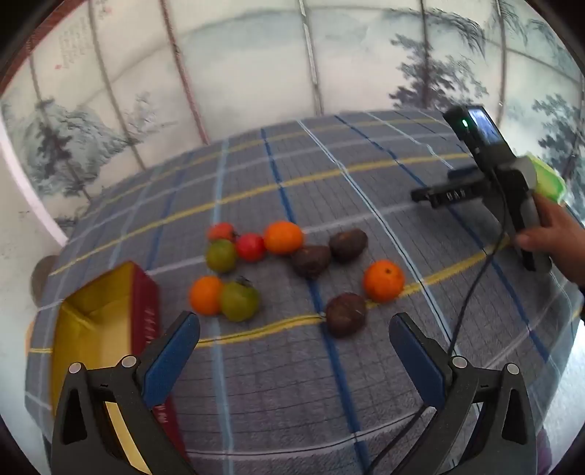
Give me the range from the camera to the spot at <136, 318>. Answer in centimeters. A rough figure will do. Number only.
19
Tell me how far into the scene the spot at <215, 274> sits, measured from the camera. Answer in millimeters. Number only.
273
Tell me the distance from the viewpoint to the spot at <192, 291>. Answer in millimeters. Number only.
222
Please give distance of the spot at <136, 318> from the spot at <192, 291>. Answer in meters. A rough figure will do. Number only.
0.07
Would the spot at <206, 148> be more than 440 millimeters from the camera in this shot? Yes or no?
Yes.
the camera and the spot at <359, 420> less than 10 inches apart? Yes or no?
Yes.
